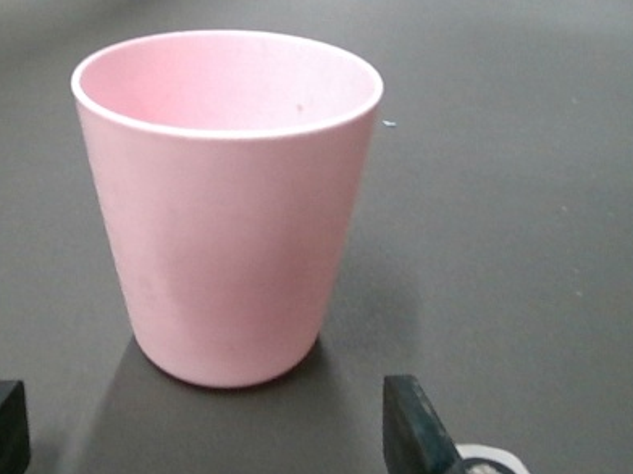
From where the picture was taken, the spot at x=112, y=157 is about 13.1 cm away.
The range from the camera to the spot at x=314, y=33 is 48.3 cm.
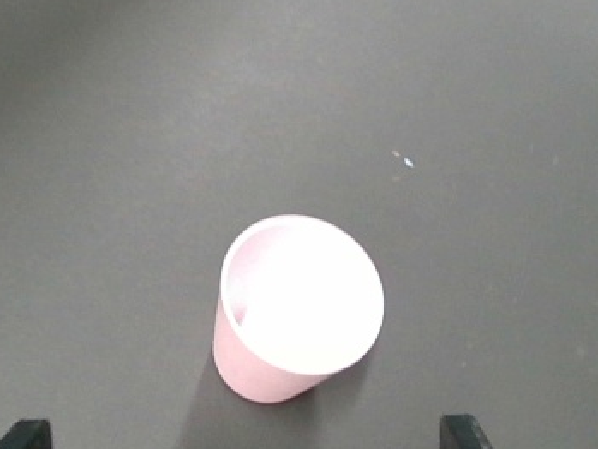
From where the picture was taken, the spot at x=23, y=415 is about 31.6 cm away.
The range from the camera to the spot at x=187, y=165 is 41.6 cm.
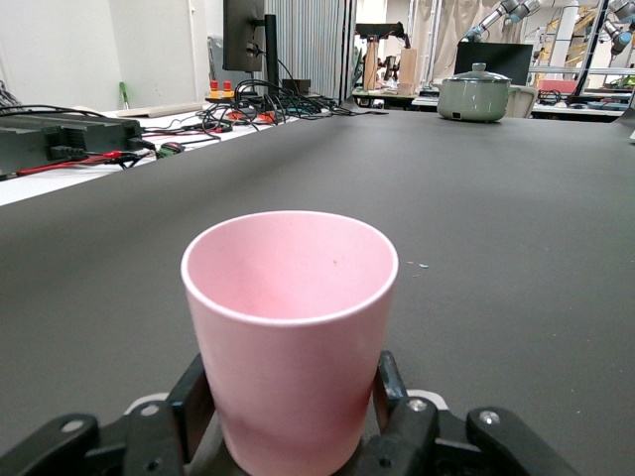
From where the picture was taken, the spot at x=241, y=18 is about 120.9 cm away.
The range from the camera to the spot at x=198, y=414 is 13.6 cm.
